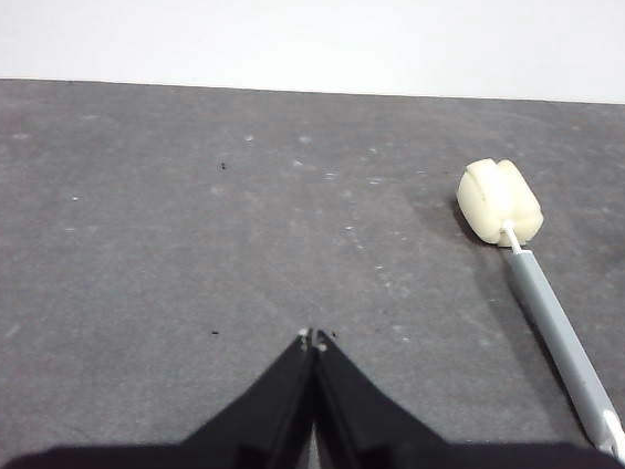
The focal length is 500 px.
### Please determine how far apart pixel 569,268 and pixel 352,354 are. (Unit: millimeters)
213 mm

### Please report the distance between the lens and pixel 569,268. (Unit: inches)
15.8 in

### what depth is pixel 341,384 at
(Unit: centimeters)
9.8 cm

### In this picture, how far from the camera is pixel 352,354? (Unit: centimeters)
29.6 cm

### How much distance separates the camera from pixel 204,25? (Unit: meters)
0.681 m

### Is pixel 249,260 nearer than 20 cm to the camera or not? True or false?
false

